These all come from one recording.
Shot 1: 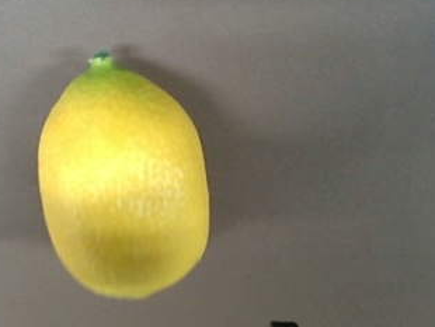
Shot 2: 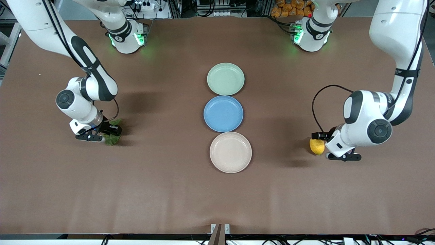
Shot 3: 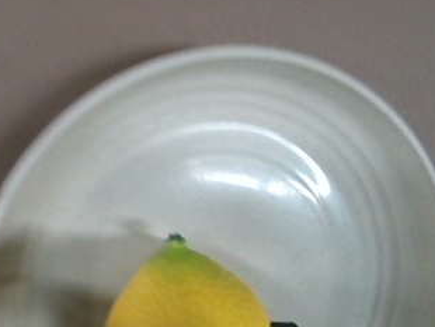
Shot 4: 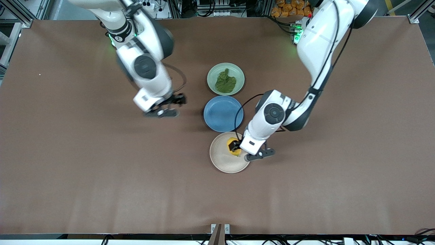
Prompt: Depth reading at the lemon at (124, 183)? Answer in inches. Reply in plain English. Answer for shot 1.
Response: Looks like 7.0 inches.

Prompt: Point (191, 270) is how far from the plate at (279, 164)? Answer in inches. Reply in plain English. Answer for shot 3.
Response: I get 2.6 inches.

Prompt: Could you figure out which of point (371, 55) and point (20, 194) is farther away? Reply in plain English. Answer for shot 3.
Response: Looks like point (371, 55).

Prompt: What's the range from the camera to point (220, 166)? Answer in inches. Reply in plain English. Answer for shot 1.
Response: 9.4 inches from the camera.

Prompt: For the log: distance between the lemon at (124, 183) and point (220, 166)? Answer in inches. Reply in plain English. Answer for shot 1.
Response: Close to 2.8 inches.

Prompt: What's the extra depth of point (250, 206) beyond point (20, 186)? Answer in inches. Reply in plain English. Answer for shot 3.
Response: 1.9 inches farther.

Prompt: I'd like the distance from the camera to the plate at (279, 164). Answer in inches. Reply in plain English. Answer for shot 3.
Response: It's 9.1 inches away.

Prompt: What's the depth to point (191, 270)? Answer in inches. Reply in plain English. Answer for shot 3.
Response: I'd say 7.3 inches.

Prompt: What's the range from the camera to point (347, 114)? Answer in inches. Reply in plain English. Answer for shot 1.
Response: Approximately 9.3 inches.

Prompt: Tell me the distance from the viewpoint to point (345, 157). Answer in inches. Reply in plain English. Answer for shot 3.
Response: I'd estimate 9.3 inches.

